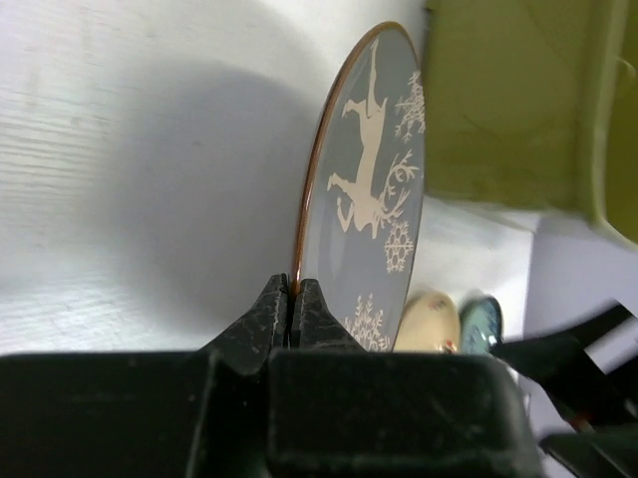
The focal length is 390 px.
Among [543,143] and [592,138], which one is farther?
[543,143]

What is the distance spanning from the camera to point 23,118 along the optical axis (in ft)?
0.59

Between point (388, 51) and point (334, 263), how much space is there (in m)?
0.10

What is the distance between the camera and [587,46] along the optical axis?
0.27 m

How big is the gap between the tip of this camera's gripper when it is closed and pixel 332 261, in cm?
3.6

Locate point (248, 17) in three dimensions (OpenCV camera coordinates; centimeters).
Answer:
(-4.1, -14.8, 25.5)

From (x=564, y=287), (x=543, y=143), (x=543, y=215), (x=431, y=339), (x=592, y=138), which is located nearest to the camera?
(x=592, y=138)

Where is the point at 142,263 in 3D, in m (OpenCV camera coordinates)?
(-0.098, 0.012, 0.225)

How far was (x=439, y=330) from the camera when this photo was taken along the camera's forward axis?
1.579 ft

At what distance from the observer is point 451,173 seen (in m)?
0.35

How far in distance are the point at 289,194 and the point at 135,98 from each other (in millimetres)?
124

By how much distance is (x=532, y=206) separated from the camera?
1.044 ft

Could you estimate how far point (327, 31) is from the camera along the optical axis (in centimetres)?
30.4

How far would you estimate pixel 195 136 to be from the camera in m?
0.24

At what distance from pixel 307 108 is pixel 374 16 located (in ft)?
0.39

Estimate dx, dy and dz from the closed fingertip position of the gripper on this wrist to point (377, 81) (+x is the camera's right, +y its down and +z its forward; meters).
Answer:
(0.036, -0.093, 0.034)

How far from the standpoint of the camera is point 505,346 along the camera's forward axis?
0.34 m

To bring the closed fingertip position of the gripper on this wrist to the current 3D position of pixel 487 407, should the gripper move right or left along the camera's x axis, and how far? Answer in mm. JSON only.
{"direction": "right", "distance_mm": 20}

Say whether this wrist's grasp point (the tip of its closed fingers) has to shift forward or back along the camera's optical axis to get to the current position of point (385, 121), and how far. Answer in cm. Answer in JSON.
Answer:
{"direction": "forward", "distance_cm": 5.4}

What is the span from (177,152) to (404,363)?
0.23 m

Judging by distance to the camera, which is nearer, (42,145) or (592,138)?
(42,145)

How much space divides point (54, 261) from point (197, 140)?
104 millimetres

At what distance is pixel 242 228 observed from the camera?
0.27 metres

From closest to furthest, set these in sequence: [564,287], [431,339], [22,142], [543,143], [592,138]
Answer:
[22,142], [592,138], [543,143], [431,339], [564,287]

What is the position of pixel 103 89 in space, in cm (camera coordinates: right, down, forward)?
(-10.8, -8.0, 20.1)

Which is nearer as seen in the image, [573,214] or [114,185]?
[114,185]
